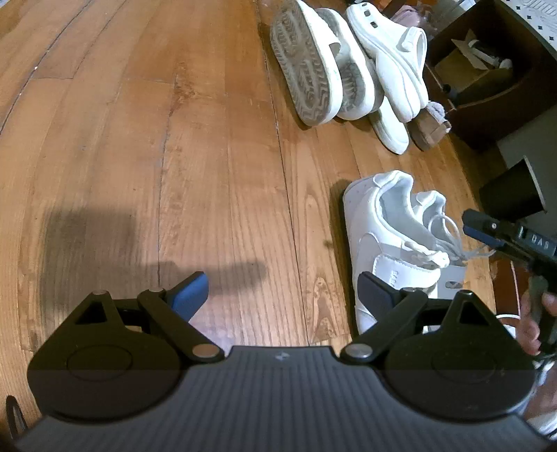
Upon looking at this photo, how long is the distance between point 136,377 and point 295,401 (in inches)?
1.49

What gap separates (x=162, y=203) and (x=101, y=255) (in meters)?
0.075

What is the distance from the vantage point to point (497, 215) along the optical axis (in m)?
0.714

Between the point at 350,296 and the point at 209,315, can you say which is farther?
the point at 350,296

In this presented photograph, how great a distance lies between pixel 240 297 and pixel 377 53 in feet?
1.347

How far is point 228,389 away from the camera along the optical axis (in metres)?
0.048

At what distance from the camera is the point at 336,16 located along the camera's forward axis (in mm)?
357

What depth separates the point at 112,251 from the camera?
0.186 meters

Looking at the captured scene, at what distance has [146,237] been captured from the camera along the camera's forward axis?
20.6cm

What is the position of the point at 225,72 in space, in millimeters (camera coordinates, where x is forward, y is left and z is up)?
(321, 79, 205)

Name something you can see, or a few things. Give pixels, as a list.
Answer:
- open box (487, 77)

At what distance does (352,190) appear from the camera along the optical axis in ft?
1.025

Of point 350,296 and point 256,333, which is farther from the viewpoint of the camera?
point 350,296

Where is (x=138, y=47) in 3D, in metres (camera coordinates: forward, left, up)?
(0.261, 0.198, 0.235)

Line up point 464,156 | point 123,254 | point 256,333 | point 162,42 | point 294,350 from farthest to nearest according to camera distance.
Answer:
1. point 464,156
2. point 162,42
3. point 256,333
4. point 123,254
5. point 294,350

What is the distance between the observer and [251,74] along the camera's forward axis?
0.346m

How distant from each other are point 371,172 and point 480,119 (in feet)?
2.609

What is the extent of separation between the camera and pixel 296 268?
10.72 inches
